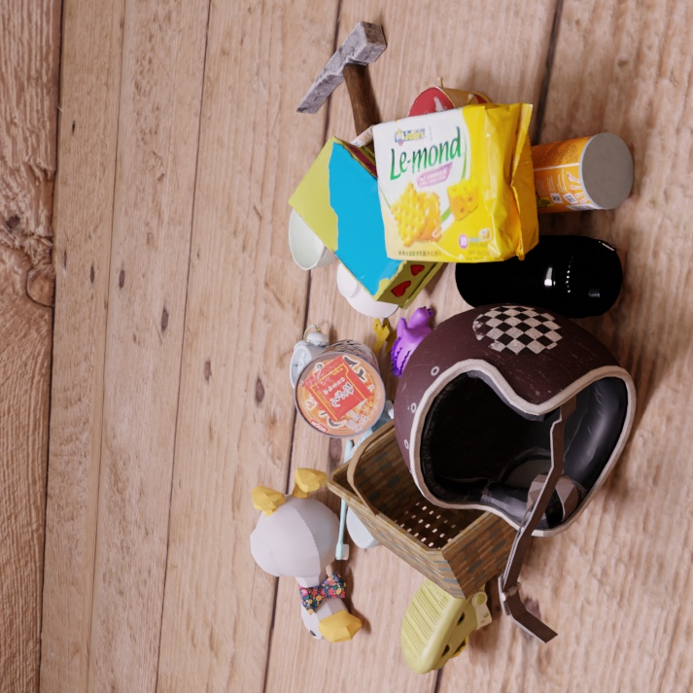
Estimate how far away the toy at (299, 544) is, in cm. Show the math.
Edge pixels: (299, 468), (337, 642)
Actual span parallel to the image plane ≈ 27.8 cm
Span in the image = √((337 - 299)² + (642 - 468)²) = 178 px
Focal length ≈ 890 px
Depth = focal length · actual span / span in the image = 890 · 27.8 / 178 = 139.0 cm
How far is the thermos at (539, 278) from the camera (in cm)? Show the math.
Edge pixels: (454, 276), (623, 276)
Actual span parallel to the image plane ≈ 18.1 cm
Span in the image = 623 - 454 = 169 px
Depth = focal length · actual span / span in the image = 890 · 18.1 / 169 = 95.3 cm
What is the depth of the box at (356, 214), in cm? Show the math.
Edge pixels: (311, 164), (436, 274)
Actual span parallel to the image plane ≈ 22.1 cm
Span in the image = √((436 - 311)² + (274 - 164)²) = 167 px
Depth = focal length · actual span / span in the image = 890 · 22.1 / 167 = 117.8 cm
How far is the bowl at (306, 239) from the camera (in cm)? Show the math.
Edge pixels: (290, 211), (335, 261)
Actual span parallel to the image plane ≈ 10.2 cm
Span in the image = √((335 - 290)² + (261 - 211)²) = 67 px
Depth = focal length · actual span / span in the image = 890 · 10.2 / 67 = 135.5 cm
